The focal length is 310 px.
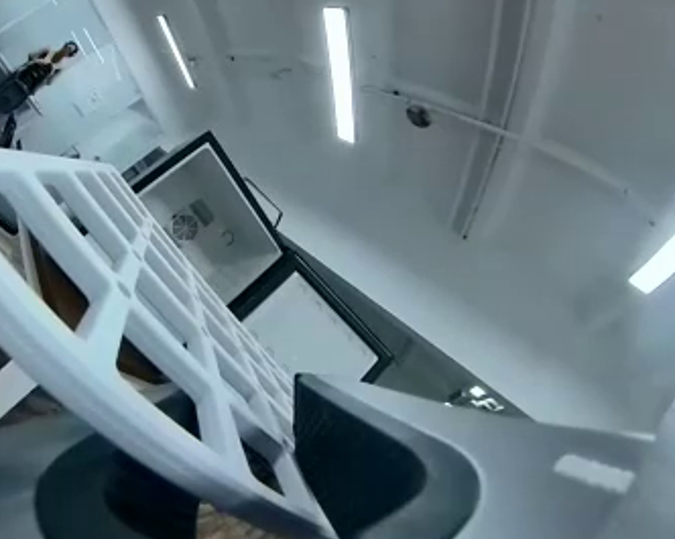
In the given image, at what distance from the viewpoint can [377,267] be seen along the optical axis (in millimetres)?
3256

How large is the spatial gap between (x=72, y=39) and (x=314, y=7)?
10.860 feet

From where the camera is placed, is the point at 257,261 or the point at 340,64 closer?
the point at 257,261

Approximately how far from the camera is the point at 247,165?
4.368 meters

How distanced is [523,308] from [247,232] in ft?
9.516

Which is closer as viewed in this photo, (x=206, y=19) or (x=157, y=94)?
(x=206, y=19)

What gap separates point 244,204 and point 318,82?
3164 mm

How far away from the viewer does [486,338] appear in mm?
2796

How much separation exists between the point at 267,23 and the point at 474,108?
2.516m

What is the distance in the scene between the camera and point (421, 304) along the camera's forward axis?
3.021 metres

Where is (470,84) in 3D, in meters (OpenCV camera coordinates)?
(1.183, -1.485, 2.309)

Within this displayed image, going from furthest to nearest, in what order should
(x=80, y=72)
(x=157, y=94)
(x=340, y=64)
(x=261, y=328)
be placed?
(x=157, y=94)
(x=80, y=72)
(x=340, y=64)
(x=261, y=328)

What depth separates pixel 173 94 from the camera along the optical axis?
3985 mm

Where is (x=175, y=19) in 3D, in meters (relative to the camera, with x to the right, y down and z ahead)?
(-2.125, -3.614, 3.116)

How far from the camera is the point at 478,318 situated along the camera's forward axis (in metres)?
2.908

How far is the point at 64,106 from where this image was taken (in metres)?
2.765

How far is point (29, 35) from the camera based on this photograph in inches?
75.42

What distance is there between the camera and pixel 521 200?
2.630 metres

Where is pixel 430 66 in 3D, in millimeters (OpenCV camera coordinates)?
(889, -1721, 2386)

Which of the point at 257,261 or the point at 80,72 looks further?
the point at 80,72

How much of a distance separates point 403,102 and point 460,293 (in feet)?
6.312

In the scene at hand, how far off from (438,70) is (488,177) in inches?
40.39

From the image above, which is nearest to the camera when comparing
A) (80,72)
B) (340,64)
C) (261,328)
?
(261,328)
